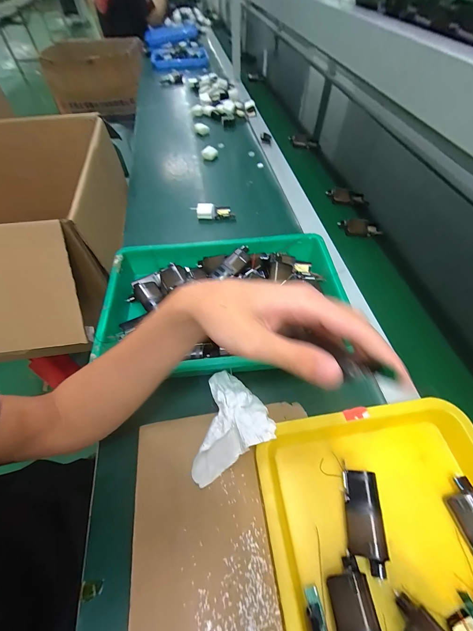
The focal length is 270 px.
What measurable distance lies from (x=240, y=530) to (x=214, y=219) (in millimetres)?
574

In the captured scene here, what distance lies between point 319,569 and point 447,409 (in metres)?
0.232

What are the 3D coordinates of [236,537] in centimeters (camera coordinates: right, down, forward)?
(0.0, 24.3, 29.2)

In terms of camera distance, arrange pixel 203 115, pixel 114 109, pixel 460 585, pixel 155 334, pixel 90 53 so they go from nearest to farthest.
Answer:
pixel 155 334 → pixel 460 585 → pixel 203 115 → pixel 90 53 → pixel 114 109

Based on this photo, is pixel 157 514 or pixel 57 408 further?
pixel 157 514

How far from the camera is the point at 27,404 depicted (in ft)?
0.852

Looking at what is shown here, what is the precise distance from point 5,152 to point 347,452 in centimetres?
98.2

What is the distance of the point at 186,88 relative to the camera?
1192mm

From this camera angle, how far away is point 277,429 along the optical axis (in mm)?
321

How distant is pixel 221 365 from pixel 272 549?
0.654 feet

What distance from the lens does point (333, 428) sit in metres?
0.340

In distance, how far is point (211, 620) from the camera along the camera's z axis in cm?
25.7

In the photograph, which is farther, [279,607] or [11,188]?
[11,188]

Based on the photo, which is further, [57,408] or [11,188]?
[11,188]

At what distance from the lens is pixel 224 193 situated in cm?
87.6

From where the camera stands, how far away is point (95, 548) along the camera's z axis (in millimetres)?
289

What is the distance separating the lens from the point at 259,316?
184 mm

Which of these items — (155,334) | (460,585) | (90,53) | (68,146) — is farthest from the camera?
(90,53)

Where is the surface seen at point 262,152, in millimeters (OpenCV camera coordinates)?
(81, -495, 807)

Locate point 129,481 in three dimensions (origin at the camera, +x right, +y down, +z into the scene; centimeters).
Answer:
(-13.0, 20.4, 32.6)

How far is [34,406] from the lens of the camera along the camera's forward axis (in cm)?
26.2

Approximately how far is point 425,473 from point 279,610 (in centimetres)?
21.6
